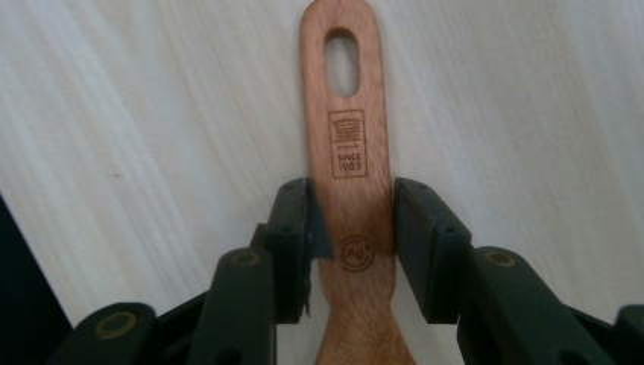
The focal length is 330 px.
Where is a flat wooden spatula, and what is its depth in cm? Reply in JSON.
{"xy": [350, 175], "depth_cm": 10.4}
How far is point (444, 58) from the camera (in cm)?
10.9
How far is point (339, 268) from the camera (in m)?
0.094
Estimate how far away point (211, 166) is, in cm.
11.3
